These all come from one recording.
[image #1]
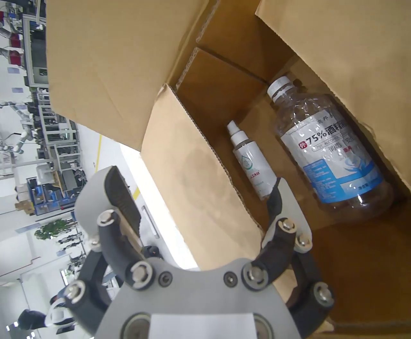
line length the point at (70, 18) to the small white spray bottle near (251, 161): 24.8 centimetres
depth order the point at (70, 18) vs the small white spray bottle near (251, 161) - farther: The small white spray bottle near (251, 161)
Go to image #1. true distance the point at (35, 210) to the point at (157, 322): 621.4 centimetres
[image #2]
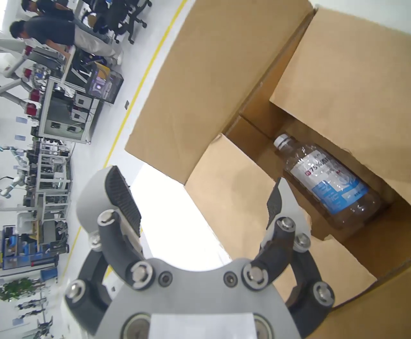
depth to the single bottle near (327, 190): 21.8 centimetres
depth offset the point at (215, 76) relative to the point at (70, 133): -270.8 centimetres
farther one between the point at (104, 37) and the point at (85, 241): The point at (85, 241)
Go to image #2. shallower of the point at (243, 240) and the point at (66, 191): The point at (243, 240)
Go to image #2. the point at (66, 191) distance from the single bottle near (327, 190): 541.8 centimetres
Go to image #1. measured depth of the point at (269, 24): 11.4 centimetres
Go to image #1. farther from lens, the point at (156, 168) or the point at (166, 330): The point at (156, 168)
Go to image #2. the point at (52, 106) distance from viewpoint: 264.0 centimetres
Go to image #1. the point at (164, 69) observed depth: 12.7 centimetres
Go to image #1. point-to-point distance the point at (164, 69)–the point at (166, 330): 15.9 centimetres
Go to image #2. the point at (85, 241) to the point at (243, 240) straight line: 391.9 centimetres
